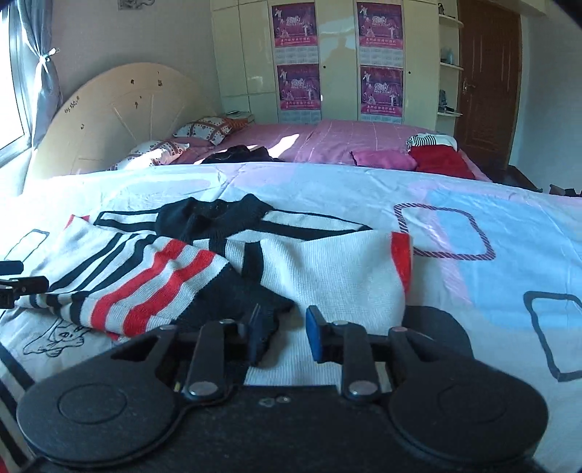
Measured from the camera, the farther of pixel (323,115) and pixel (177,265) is pixel (323,115).
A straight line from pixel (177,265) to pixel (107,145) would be 1.46 m long.
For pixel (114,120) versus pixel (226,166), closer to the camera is pixel (226,166).
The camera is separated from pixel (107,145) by 1.21 m.
